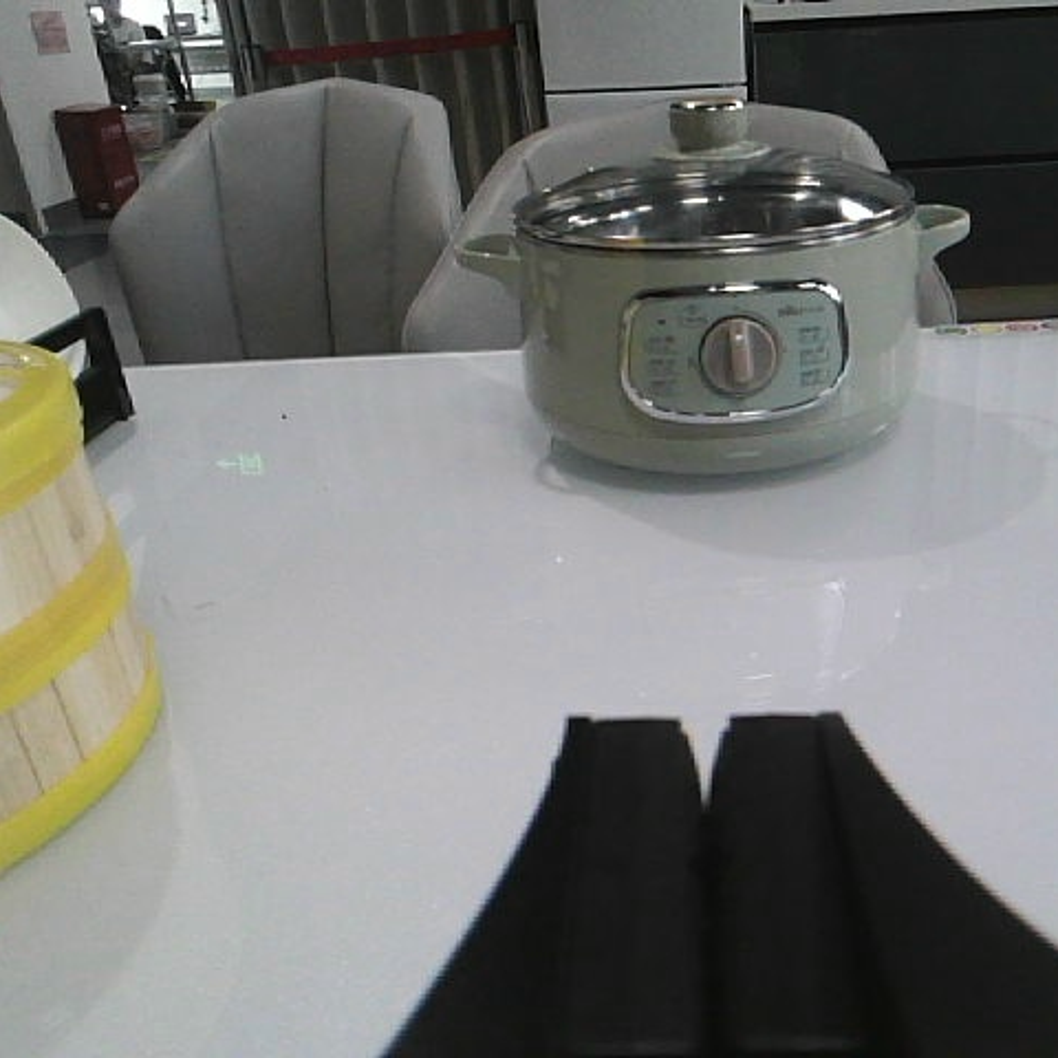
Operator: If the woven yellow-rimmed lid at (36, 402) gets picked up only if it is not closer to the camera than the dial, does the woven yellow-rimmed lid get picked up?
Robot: No.
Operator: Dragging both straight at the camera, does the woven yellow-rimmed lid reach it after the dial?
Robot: No.
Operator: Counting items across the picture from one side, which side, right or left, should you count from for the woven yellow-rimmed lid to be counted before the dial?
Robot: Left.
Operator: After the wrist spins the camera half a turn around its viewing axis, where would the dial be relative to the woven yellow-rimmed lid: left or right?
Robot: Left.
